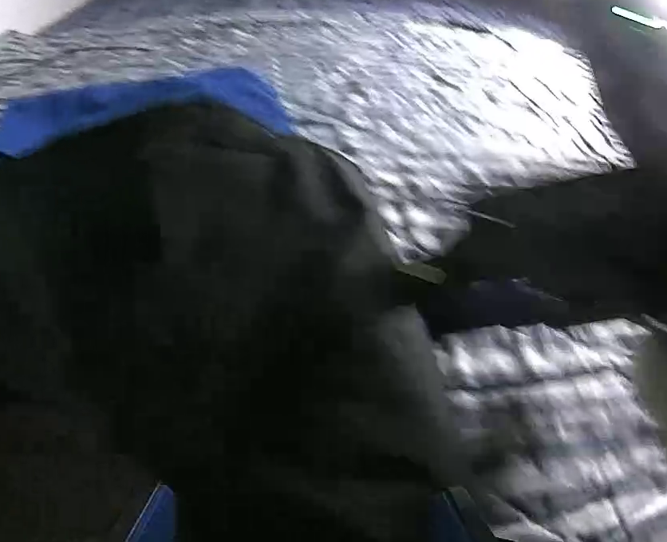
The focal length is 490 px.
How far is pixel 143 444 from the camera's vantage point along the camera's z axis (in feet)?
0.53

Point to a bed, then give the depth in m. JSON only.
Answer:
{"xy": [461, 80], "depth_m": 0.507}

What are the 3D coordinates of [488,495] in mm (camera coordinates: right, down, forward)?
(64, 88, 179)

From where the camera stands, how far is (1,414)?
0.518ft

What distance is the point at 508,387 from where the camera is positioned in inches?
8.63

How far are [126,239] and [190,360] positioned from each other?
75 mm

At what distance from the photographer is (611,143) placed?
0.45m

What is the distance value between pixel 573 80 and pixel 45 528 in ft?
2.38

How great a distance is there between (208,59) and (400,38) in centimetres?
25.8

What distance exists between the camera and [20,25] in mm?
679

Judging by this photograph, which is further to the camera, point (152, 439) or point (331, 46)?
point (331, 46)

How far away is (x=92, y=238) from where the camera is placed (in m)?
0.22

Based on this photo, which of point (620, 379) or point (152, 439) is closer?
point (152, 439)

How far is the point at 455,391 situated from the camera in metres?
0.21

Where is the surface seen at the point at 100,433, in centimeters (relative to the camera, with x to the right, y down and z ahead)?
(-8.6, 5.8, 16.2)

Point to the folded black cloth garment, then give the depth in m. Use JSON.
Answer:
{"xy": [174, 327], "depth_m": 0.196}

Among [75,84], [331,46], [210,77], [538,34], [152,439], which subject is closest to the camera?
[152,439]

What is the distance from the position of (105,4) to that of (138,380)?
102.2 cm

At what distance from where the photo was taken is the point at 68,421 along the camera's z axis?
0.532 ft
